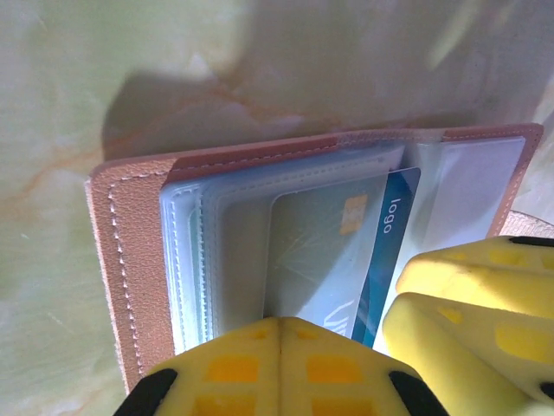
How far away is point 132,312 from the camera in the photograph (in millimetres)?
76

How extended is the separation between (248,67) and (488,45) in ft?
0.301

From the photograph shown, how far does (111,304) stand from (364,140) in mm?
76

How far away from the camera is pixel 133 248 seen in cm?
7.0

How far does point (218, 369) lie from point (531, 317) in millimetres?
69

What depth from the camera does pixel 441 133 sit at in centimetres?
11.0

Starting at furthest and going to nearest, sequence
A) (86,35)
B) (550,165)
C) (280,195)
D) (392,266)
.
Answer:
(550,165), (392,266), (280,195), (86,35)

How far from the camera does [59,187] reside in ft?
0.199

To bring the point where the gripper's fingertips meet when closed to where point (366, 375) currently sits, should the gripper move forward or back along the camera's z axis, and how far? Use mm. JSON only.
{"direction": "back", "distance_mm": 32}

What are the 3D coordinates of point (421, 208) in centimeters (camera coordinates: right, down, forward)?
(4.9, 0.0, 11.6)

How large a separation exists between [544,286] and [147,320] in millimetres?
102

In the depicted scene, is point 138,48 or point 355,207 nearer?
point 138,48

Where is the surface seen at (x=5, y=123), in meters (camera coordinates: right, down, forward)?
(-0.042, -0.013, 0.053)

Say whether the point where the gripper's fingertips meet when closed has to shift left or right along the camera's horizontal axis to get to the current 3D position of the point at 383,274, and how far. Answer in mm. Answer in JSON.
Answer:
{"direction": "right", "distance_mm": 35}

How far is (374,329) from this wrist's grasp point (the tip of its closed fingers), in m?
0.048

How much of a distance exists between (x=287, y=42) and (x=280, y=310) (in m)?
0.066

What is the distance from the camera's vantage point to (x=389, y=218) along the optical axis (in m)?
0.105

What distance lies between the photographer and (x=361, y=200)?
0.092 metres

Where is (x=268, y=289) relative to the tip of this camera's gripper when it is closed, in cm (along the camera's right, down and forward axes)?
(-0.3, -0.9, -0.9)

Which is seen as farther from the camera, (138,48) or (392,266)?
(392,266)

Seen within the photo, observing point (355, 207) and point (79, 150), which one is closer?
point (79, 150)

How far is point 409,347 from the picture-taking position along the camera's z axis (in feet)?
0.276

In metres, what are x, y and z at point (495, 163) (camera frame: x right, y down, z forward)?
(0.086, -0.017, 0.133)

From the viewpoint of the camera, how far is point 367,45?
8.5 centimetres

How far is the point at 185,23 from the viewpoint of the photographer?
0.061m

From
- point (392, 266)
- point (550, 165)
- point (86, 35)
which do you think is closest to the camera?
point (86, 35)

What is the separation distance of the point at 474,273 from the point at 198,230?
0.264ft
